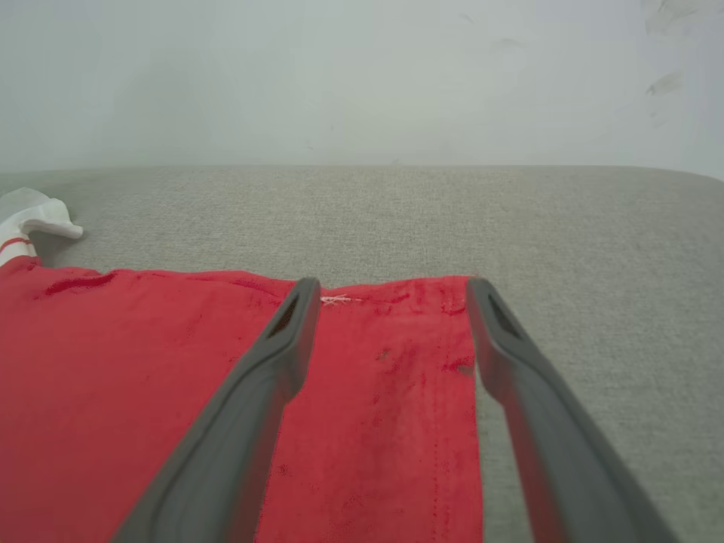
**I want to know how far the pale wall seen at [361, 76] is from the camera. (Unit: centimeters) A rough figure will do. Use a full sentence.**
The depth of the pale wall seen at [361, 76] is 48 centimeters.

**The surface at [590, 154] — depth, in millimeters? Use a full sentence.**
The camera is separated from the surface at [590, 154] by 493 millimeters.

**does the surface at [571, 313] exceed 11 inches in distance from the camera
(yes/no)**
no

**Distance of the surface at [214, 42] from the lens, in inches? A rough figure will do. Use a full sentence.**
From where the picture was taken, the surface at [214, 42] is about 19 inches away.

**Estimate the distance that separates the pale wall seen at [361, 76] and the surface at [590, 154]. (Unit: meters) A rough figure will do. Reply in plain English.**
Straight-line distance, the pale wall seen at [361, 76] to the surface at [590, 154]: 0.34 meters.

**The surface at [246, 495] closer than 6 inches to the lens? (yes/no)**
yes

